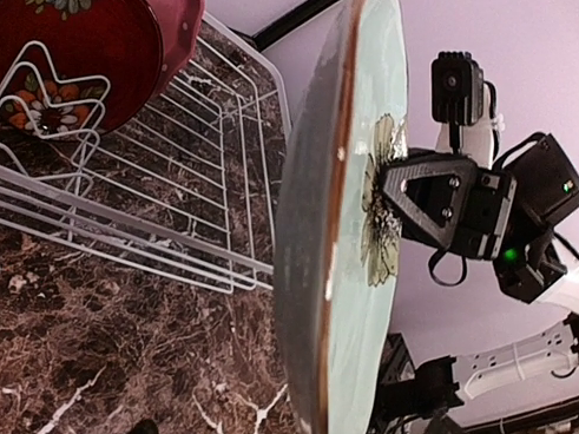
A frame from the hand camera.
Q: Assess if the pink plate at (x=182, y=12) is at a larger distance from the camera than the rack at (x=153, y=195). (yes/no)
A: No.
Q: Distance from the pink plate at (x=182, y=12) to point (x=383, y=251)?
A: Somewhere around 0.265 m.
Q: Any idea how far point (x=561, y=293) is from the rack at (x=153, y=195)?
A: About 0.451 m.
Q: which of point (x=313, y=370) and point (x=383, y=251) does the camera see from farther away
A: Point (x=383, y=251) lies farther out.
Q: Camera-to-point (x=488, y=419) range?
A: It's roughly 0.749 m from the lens.
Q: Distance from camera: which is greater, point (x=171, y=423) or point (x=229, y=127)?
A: Point (x=229, y=127) is deeper.
